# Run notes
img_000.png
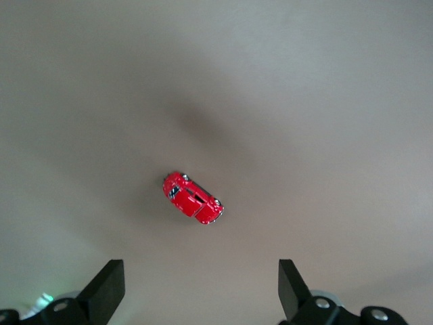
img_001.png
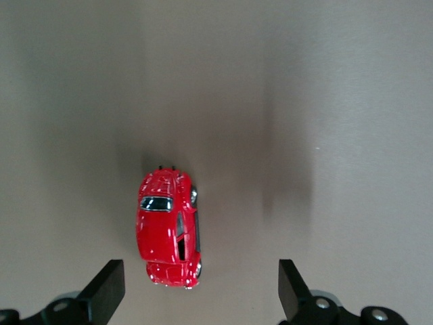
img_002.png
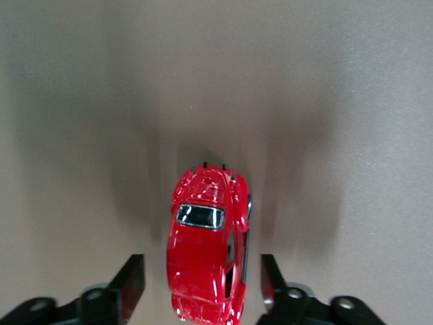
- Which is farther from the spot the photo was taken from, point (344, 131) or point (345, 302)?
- point (344, 131)
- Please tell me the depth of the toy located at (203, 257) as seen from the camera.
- 12.9 cm
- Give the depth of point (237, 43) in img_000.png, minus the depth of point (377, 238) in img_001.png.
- 15.9 cm
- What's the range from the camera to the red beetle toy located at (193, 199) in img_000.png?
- 41.1 cm
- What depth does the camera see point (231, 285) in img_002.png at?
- 13.8 cm
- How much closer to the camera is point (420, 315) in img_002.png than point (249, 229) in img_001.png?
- 7.1 cm
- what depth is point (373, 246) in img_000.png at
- 47.0 cm
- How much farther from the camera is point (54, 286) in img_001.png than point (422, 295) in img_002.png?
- 14.9 cm
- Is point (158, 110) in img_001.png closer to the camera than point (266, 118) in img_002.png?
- no
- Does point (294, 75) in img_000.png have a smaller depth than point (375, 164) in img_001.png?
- no
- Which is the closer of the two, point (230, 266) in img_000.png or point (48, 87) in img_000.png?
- point (48, 87) in img_000.png
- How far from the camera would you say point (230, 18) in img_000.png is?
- 34.0 cm
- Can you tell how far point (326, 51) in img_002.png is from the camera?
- 12.6 cm
